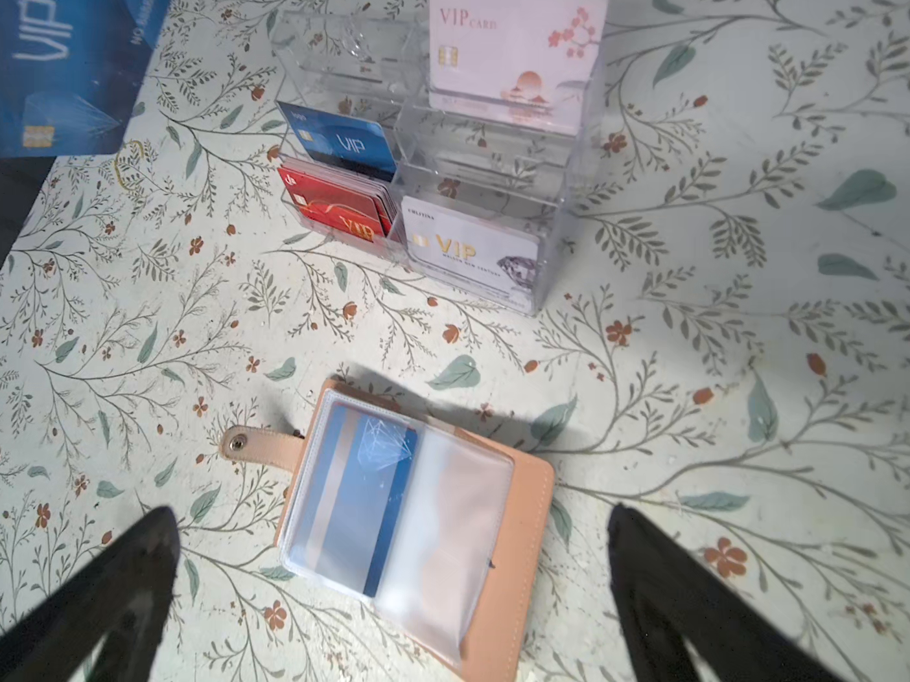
Going by the image alone, is the blue card on the right or the left of the card holder at <527, 489>? -> left
On screen, must the card holder at <527, 489> move down or up to reach the blue card? -> up
To end up at the card holder at <527, 489>, does the blue card have to move farther from the camera or closer to it? -> farther
